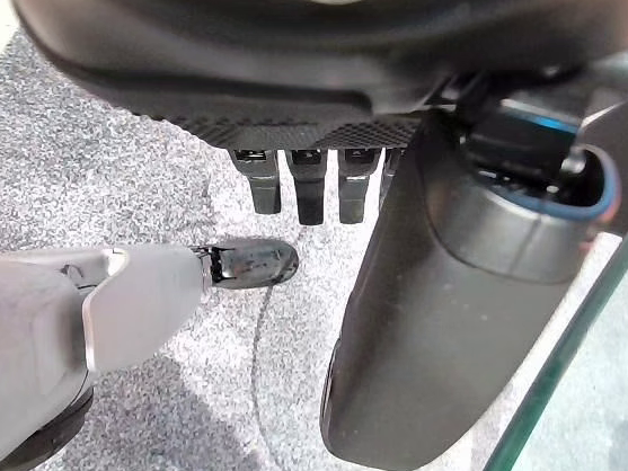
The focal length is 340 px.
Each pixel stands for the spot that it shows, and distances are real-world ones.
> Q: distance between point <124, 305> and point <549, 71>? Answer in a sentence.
They're about 20.0 cm apart.
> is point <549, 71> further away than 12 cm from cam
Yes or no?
no
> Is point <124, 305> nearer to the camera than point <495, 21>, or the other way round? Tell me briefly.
Going with point <495, 21>.
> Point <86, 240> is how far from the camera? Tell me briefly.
About 45.7 cm from the camera.
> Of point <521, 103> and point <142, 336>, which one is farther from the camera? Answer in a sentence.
My answer is point <142, 336>.
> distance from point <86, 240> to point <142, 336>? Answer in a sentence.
It's about 32.6 cm.
